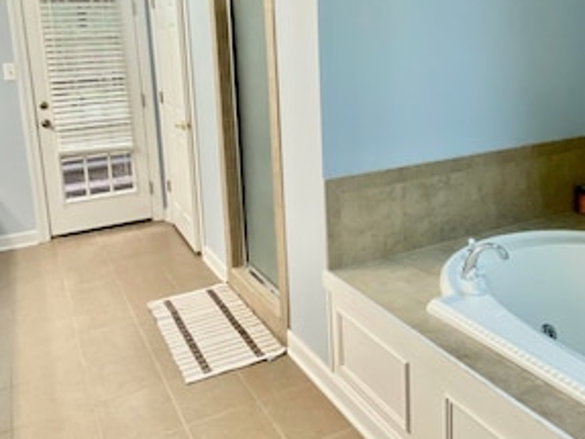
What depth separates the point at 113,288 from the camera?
3.10 metres

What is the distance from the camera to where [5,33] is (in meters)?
3.26

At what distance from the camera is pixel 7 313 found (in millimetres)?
2822

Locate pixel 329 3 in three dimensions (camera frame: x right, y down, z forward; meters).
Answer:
(0.12, -0.76, 1.69)

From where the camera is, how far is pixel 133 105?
3839mm

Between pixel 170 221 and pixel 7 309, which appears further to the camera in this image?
pixel 170 221

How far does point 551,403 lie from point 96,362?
1.86 metres

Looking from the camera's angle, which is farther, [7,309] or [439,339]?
[7,309]

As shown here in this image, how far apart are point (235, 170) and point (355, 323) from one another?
1.23 metres

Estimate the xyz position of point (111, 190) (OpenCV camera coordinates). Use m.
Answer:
(-1.45, -0.26, 3.98)

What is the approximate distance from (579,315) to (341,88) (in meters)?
1.23

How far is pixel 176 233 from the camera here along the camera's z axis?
393 centimetres

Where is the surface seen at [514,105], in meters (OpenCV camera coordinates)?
(0.94, -0.51, 2.24)

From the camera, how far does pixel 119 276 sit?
3251mm

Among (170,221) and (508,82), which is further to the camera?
(170,221)

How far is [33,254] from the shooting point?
360 cm

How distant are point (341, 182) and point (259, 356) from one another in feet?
3.15

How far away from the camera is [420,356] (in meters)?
1.63

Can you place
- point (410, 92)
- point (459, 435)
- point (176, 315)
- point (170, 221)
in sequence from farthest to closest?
point (170, 221) > point (176, 315) > point (410, 92) > point (459, 435)

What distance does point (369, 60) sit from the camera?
182 centimetres

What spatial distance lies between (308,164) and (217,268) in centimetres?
148

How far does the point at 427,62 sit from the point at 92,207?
2.92 m

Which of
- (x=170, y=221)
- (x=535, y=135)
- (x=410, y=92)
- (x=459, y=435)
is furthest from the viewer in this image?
(x=170, y=221)
